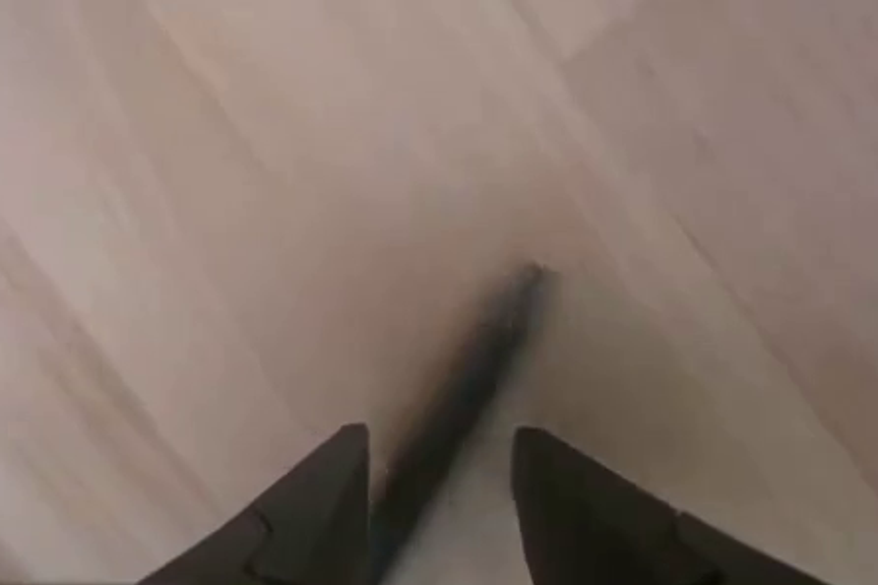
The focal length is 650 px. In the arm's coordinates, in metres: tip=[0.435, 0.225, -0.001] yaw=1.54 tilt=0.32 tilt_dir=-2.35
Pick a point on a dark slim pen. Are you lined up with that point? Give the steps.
Dark slim pen: pixel (483, 371)
Spot straight below the gripper: (448, 453)
Gap right in the image: about 0.006 m
Gap up in the image: about 0.015 m
Image right, in the arm's axes = (cos(yaw), sin(yaw)) = (cos(1.54), sin(1.54)) = (0.031, 1.000)
Image up, in the arm's axes = (-sin(yaw), cos(yaw)) = (-1.000, 0.031)
Move = gap right * image right + gap up * image up = 0.006 * (0.031, 1.000) + 0.015 * (-1.000, 0.031) = (-0.015, 0.006) m
Target = tip + move = (0.435, 0.225) + (-0.015, 0.006) = (0.420, 0.231) m
Distance to move = sqrt((-0.015)^2 + 0.006^2) = 0.016 m
Lined up (within 0.02 m)? 0.016 < 0.02, so yes
